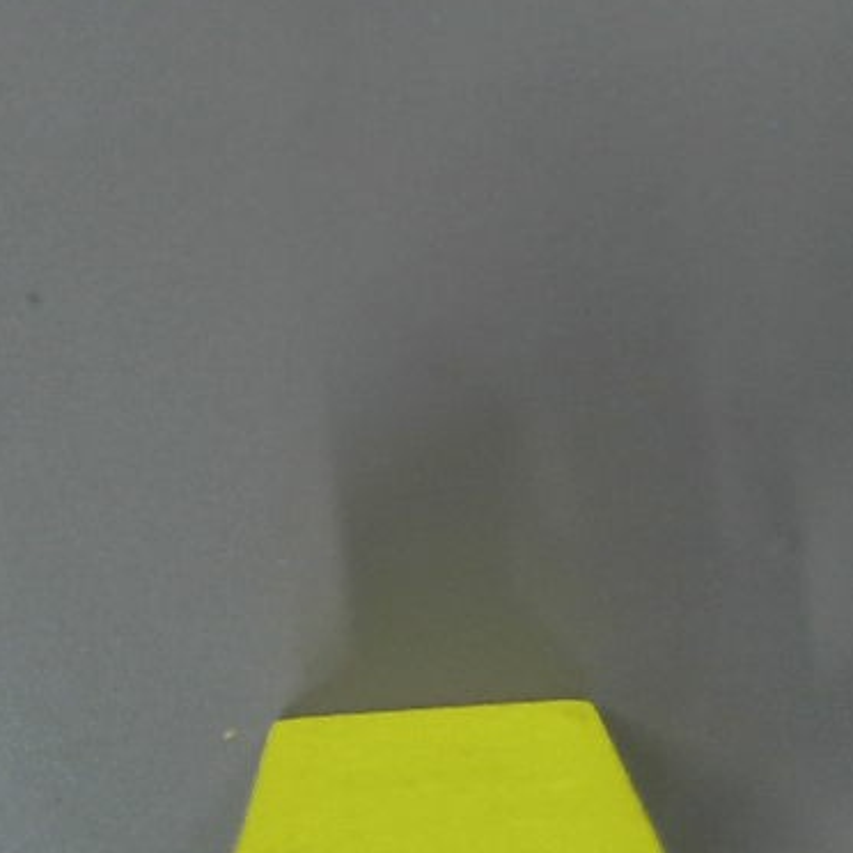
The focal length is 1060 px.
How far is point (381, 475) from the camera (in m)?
0.17
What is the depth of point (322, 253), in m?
0.17
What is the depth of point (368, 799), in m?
0.14
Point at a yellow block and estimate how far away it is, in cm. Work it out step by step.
Position in the image: (450, 796)
Opposite edges: (253, 795), (636, 795)
Size in the image = 636 - 253 = 383 px
True size ~ 5.1 cm
Depth = focal length * true size / size in the image = 1060 * 5.1 / 383 = 14.1 cm
